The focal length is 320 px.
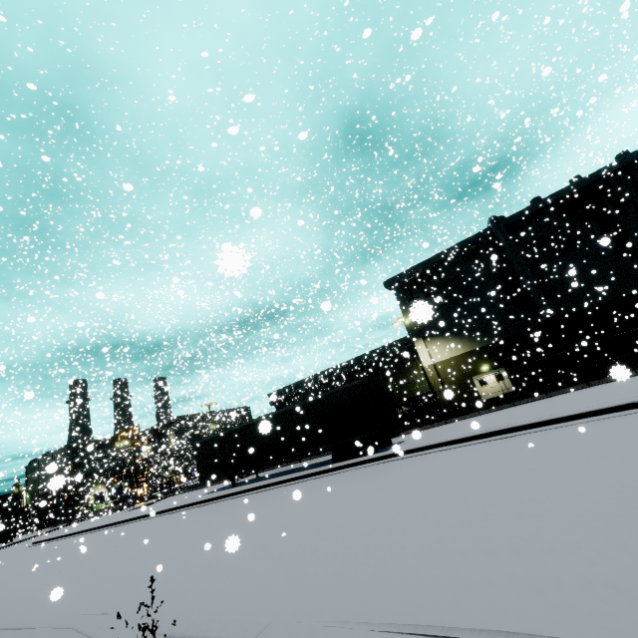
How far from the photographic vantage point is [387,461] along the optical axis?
13922 mm

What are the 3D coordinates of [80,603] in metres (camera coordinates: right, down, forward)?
(-5.53, 6.59, 7.39)

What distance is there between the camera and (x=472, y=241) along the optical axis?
32812 millimetres

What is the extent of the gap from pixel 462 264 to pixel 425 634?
3551 cm

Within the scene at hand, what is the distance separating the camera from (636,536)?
136 inches

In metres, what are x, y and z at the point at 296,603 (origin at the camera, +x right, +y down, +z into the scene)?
(-0.30, 3.86, 4.32)

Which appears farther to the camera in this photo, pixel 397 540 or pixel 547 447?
pixel 547 447

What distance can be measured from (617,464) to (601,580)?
150 inches

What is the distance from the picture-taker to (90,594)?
309 inches

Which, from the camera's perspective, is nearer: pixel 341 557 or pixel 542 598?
pixel 542 598

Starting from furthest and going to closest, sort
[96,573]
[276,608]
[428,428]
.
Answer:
[428,428] → [96,573] → [276,608]

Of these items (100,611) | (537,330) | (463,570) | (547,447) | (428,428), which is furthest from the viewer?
(537,330)

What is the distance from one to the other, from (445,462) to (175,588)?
8.01 metres

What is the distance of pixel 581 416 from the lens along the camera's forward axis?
1002cm

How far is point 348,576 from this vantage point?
4.62 metres

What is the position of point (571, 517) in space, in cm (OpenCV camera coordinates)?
(341, 268, 430)

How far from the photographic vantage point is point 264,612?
4.33 m

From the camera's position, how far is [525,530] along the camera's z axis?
14.2 ft

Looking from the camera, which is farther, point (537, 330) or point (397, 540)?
point (537, 330)

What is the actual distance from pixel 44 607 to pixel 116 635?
6.22 metres

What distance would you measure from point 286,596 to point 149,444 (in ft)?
190

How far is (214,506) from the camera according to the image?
16875 millimetres

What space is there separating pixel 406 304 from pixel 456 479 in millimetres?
29704
